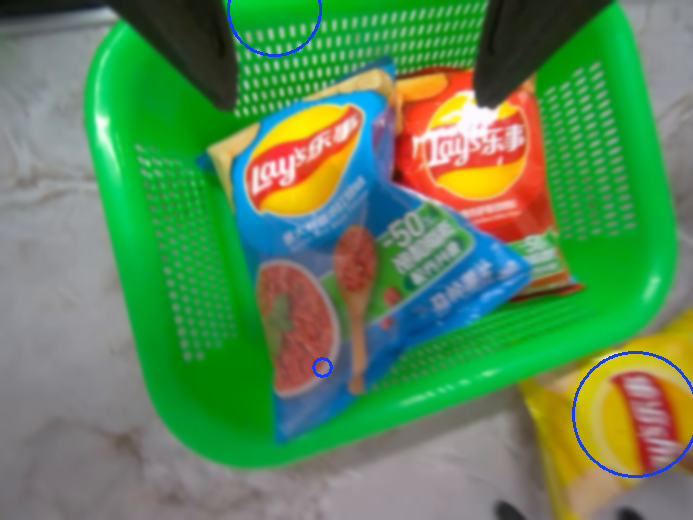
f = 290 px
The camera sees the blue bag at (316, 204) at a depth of sixteen centimetres.
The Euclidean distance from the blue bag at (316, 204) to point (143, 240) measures ten centimetres.
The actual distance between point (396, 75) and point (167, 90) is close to seventeen centimetres.
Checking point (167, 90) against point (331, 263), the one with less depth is point (331, 263).
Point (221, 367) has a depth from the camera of twenty-one centimetres.
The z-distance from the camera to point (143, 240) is seventeen centimetres.
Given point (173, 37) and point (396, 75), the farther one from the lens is point (396, 75).
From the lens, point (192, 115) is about twenty-two centimetres away.
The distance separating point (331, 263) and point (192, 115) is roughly sixteen centimetres.
